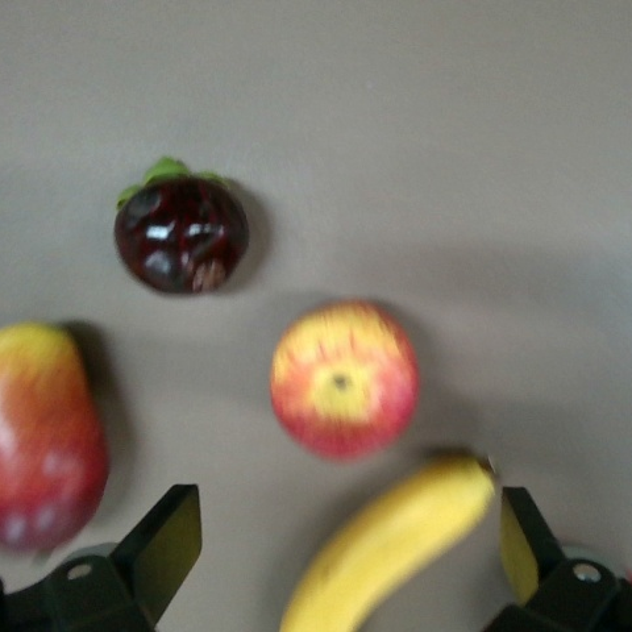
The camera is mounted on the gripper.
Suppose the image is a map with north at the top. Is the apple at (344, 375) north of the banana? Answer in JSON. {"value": "yes"}
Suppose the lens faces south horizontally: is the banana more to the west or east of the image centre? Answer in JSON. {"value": "west"}
